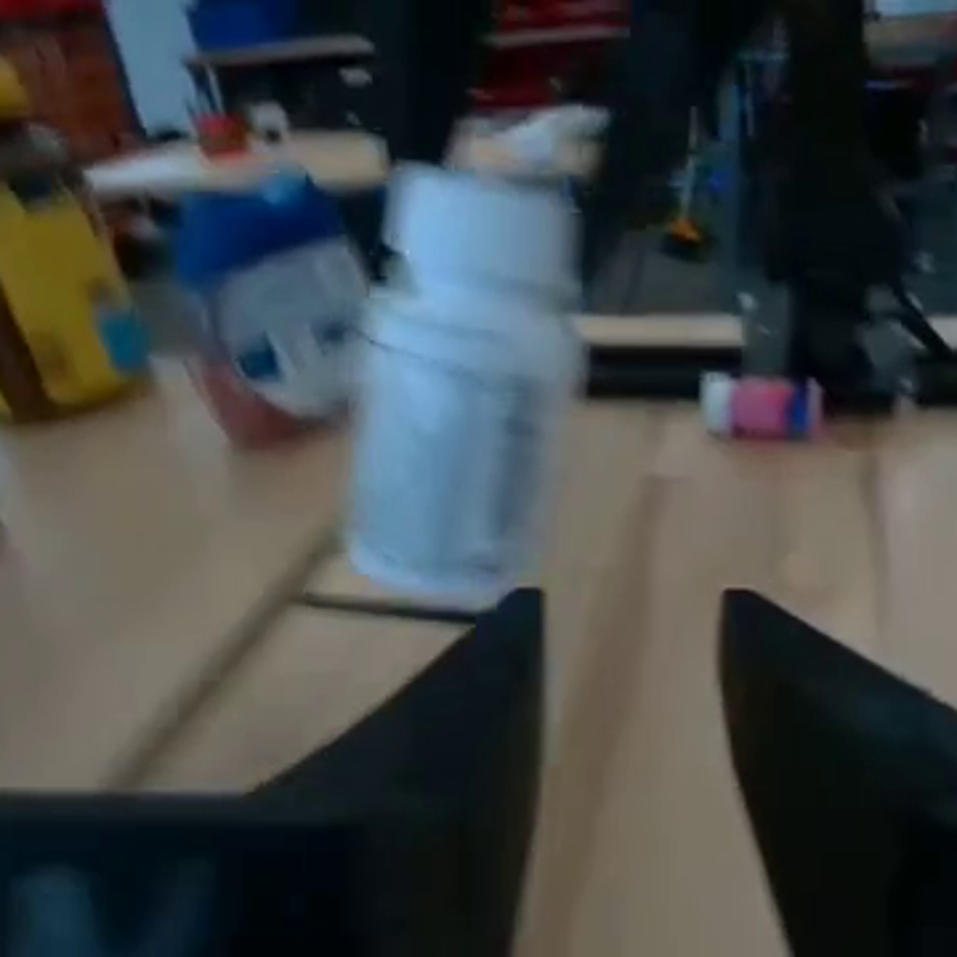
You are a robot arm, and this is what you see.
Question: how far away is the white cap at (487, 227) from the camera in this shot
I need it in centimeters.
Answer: ~17.6 cm

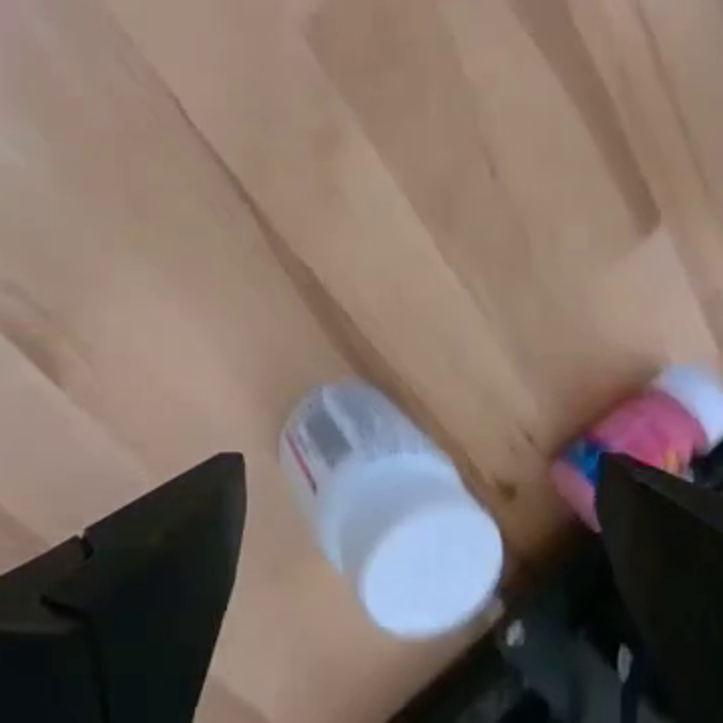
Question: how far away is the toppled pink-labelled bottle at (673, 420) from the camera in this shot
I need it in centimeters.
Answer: ~28.1 cm

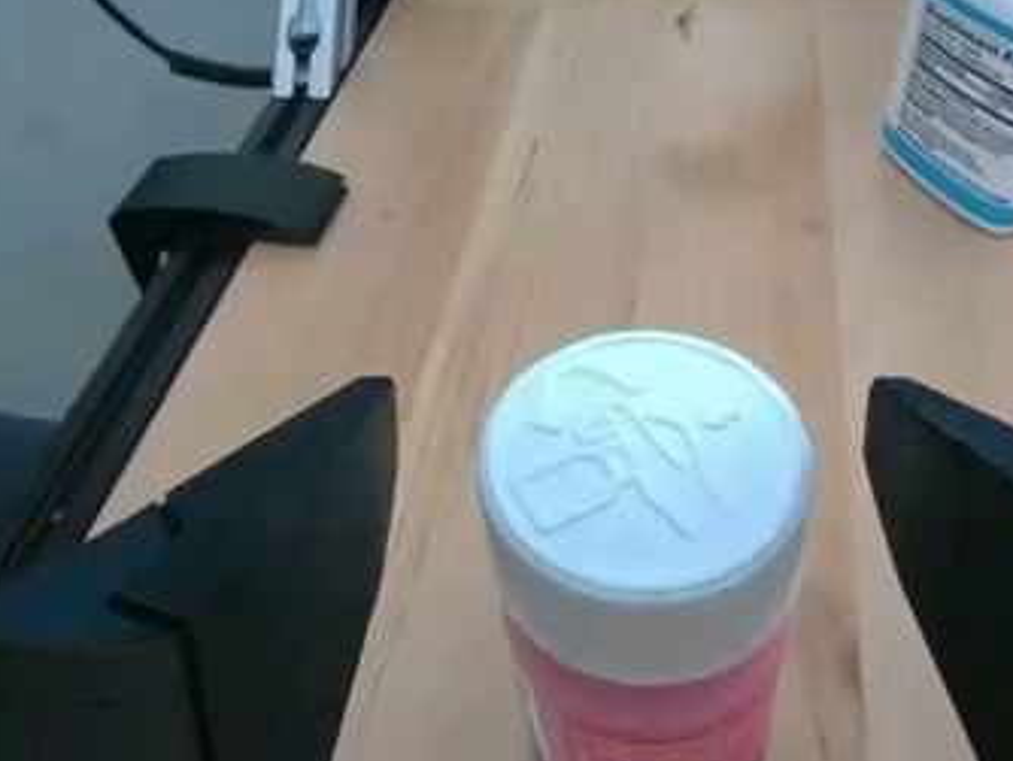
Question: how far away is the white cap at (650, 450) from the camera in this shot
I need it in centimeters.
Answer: ~11.0 cm

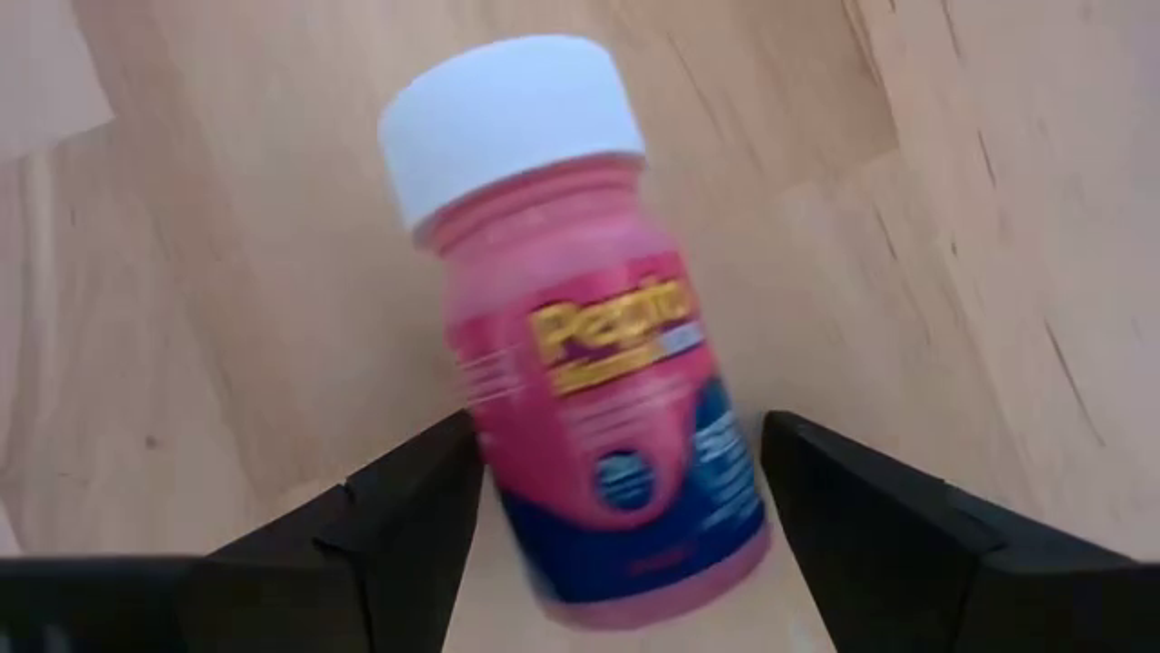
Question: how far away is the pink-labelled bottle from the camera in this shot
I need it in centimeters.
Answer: ~7.5 cm

